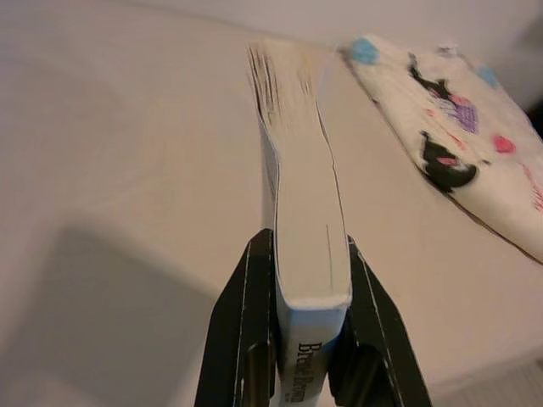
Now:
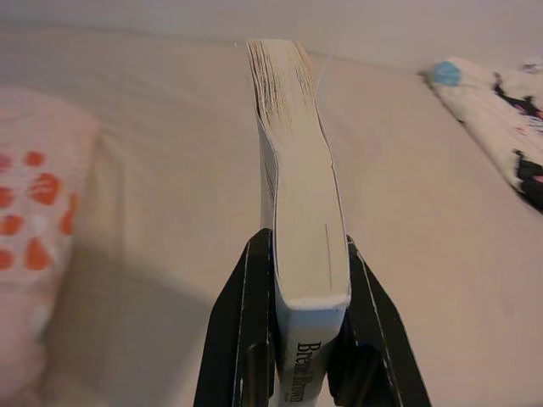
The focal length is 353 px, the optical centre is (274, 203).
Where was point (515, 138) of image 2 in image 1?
[424, 120]
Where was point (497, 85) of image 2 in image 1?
[412, 66]
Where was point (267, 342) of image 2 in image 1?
on the gripper
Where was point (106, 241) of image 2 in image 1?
out of view
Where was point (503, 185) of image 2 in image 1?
[410, 166]
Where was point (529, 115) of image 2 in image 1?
[440, 98]
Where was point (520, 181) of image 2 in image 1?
[425, 163]
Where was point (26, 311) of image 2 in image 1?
out of view
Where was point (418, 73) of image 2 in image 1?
[338, 50]
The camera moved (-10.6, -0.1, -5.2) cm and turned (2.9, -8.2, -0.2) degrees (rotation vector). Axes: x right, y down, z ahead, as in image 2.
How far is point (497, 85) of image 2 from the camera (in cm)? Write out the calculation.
Same point in image 1: (412, 66)
Lens distortion: small
With the camera's turn undone = (412, 66) rotated by (-2.9, 8.2, 0.2) degrees = (471, 78)
Parallax in x = 471 − 497 = -26 px
Pixels from centre = 471 − 274 = 197 px
Depth = (focal length × move right − pixels from centre × move ahead) ÷ parallax = (353 × (-10.6) − 197 × (-5.2)) ÷ (-26) = (-3741.8 − (-1024.4)) ÷ (-26) = -2717.4 ÷ (-26) = 104.5 cm
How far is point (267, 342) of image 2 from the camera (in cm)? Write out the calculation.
Same point in image 1: it moves with the camera, so can't triangulate
Estimated depth ≈ 6.6 cm
